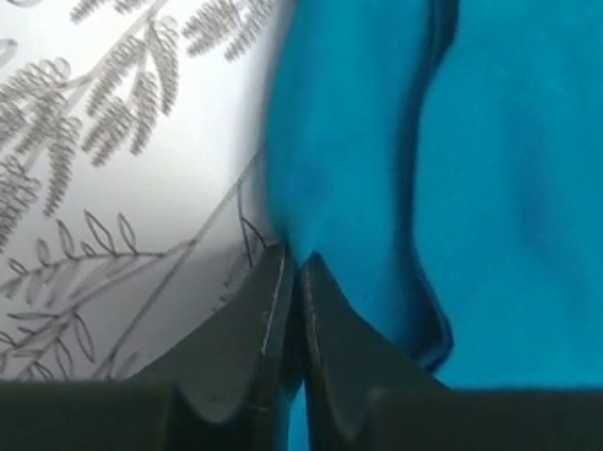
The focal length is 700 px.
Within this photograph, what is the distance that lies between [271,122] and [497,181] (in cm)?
6.8

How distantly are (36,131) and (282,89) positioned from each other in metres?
0.048

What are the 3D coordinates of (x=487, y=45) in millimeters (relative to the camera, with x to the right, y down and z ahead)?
(44, -43, 161)

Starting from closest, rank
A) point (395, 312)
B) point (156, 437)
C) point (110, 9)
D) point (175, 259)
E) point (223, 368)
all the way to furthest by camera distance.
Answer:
point (156, 437)
point (223, 368)
point (110, 9)
point (175, 259)
point (395, 312)

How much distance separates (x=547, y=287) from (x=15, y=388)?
0.605ft

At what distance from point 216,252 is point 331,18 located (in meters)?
0.053

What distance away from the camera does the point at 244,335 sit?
0.311 ft

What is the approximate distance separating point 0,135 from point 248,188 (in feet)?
0.163

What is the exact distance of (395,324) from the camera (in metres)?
0.174

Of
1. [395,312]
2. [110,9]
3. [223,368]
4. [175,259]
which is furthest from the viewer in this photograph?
[395,312]

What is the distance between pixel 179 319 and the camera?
5.63 inches

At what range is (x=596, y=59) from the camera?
0.187 m

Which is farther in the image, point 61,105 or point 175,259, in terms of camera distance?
point 175,259

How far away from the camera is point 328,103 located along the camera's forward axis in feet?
0.467

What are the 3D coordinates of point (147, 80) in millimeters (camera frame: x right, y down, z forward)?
(-28, -26, 124)

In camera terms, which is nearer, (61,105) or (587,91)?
(61,105)

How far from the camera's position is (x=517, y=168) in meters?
0.179

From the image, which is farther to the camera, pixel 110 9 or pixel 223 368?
pixel 110 9

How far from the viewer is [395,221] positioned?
16.4 cm

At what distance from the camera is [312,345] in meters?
0.093

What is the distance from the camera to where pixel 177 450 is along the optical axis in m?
0.037

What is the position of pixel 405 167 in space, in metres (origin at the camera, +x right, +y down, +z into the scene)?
(0.024, -0.014, 0.162)

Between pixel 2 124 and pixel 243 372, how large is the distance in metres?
0.061
